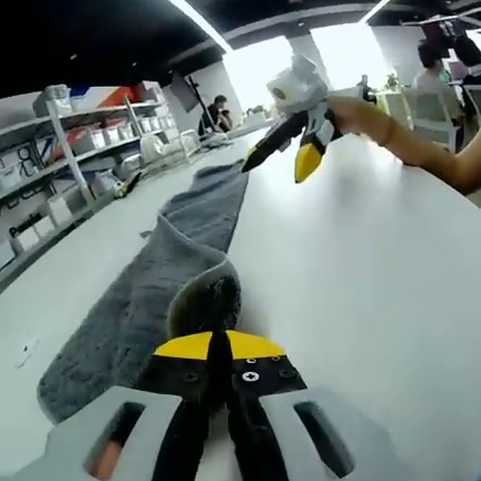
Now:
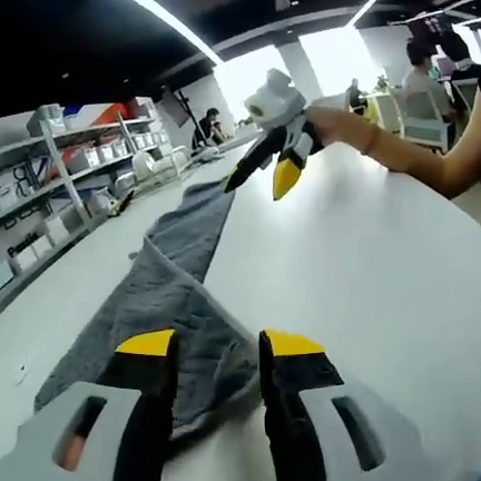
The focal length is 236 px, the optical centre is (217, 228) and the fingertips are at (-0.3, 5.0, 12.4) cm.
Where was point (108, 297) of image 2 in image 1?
[119, 276]
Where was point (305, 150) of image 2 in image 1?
[327, 137]
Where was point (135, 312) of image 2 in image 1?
[155, 288]
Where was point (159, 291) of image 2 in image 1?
[180, 268]
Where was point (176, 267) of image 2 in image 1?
[197, 245]
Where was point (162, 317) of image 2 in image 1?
[183, 295]
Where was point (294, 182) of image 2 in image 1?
[316, 166]
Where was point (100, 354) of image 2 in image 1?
[113, 334]
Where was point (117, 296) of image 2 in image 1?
[130, 274]
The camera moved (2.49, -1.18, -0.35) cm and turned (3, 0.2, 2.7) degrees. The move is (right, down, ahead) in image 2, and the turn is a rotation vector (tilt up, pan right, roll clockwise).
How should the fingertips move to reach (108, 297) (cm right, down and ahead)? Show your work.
Same point in image 1: (119, 276)
Lens distortion: too large to triangulate
Estimated depth ≈ 31.8 cm
Right of the camera ≈ -16.3 cm
Down from the camera ≈ 10.5 cm
From the fingertips = (right, down, depth) - fingertips = (-16.3, 10.5, 31.8) - (-0.3, 5.0, 12.4) = (-16.0, 5.5, 19.4) cm
Between the fingers? no
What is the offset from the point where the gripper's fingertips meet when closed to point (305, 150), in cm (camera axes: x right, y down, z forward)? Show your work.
Same point in image 1: (327, 137)
Lens distortion: too large to triangulate
Estimated depth ≈ 28.7 cm
Right of the camera ≈ 11.8 cm
Down from the camera ≈ -10.3 cm
From the fingertips = (right, down, depth) - fingertips = (11.8, -10.3, 28.7) - (-0.3, 5.0, 12.4) = (12.1, -15.3, 16.3) cm
Between the fingers? no
